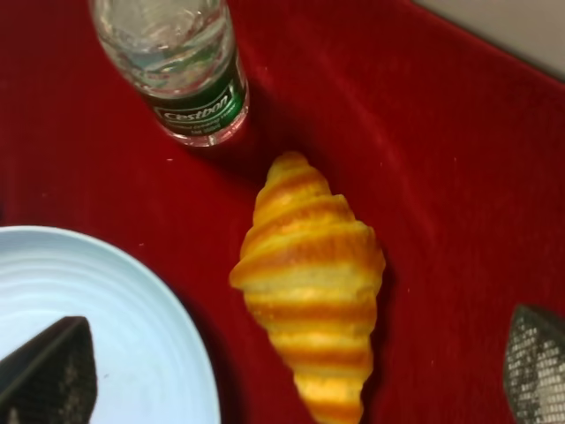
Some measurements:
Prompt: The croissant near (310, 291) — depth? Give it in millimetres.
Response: about 270mm

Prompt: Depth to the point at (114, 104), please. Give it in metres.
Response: about 0.344m

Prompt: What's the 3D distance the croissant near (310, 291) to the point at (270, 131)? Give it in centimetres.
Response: about 11.7cm

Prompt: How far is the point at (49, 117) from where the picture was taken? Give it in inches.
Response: about 13.5in

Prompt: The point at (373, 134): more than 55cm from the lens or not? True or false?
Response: false

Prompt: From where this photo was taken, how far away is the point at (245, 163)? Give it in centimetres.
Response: about 33.4cm

